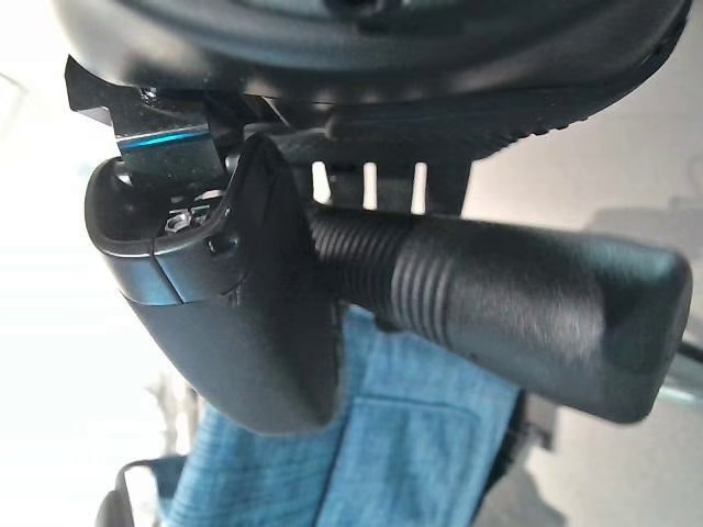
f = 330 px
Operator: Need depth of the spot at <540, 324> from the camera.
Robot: 6cm
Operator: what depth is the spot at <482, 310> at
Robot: 7cm
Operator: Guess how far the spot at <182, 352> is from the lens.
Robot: 7cm
